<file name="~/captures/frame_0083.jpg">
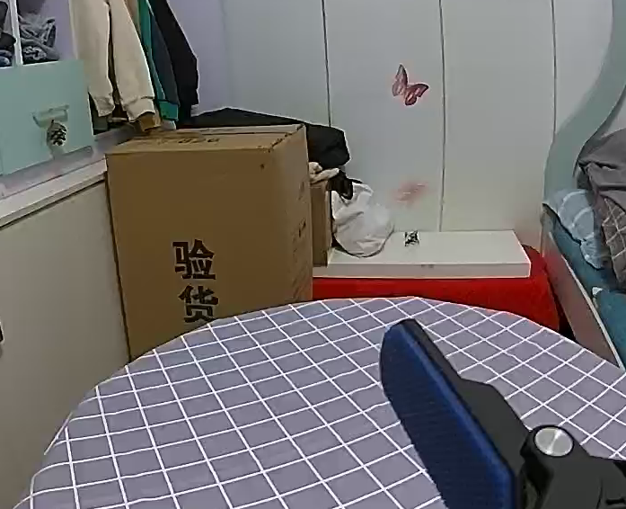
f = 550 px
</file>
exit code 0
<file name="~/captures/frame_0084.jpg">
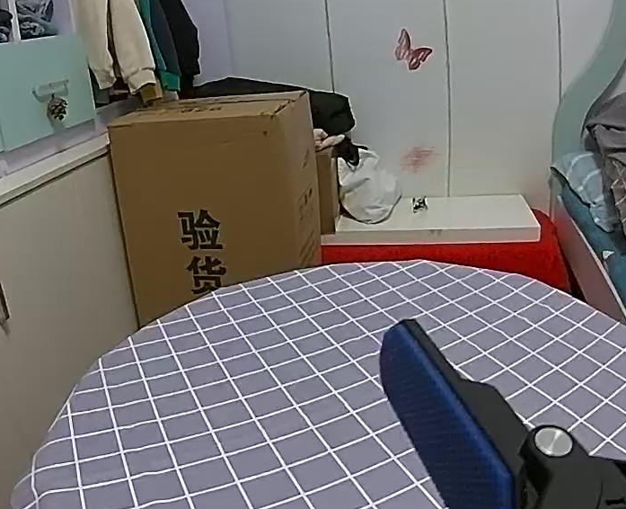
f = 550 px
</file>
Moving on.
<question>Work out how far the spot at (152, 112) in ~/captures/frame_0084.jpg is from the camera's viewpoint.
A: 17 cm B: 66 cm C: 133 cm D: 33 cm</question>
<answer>C</answer>
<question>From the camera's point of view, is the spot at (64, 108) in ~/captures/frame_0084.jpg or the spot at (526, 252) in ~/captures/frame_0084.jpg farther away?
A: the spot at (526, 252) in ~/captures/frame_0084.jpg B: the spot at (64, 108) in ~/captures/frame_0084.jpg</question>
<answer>A</answer>
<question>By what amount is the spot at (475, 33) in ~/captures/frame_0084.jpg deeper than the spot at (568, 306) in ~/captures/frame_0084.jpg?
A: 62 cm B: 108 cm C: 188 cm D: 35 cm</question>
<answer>B</answer>
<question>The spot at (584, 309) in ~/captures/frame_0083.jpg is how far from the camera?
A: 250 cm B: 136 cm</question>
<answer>B</answer>
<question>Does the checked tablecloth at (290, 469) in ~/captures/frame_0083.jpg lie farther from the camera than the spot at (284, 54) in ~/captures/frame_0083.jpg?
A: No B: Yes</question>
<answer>A</answer>
